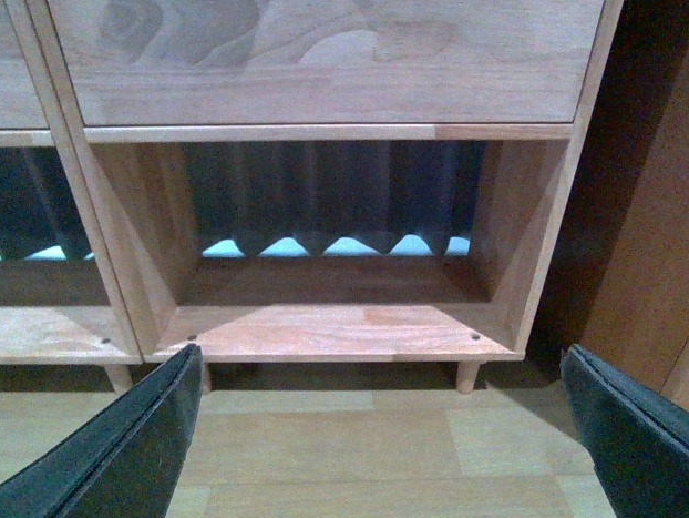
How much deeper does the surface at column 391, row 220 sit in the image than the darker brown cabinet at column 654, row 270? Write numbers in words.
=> Thirty-seven centimetres
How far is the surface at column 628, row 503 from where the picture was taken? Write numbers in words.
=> Eight centimetres
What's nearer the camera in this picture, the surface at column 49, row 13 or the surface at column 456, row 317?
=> The surface at column 49, row 13
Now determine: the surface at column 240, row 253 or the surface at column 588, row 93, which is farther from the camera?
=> The surface at column 240, row 253
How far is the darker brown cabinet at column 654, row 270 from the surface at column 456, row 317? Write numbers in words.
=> Thirty-one centimetres
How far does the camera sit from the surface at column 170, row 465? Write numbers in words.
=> Nine centimetres
